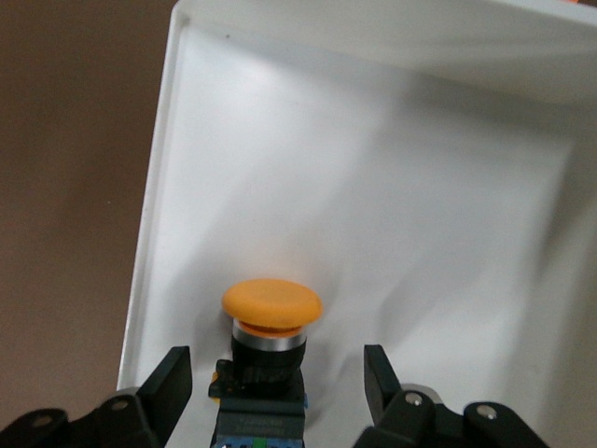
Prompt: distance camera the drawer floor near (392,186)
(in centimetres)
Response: 15.5

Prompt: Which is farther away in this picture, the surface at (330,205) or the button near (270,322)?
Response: surface at (330,205)

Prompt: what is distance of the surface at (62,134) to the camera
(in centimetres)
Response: 34.2

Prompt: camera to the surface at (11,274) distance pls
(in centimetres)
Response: 35.6

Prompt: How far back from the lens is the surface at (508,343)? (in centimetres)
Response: 17.0

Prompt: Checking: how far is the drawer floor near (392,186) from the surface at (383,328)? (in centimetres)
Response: 6.4

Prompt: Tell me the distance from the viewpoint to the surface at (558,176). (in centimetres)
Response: 16.1

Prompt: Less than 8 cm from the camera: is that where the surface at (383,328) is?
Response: no

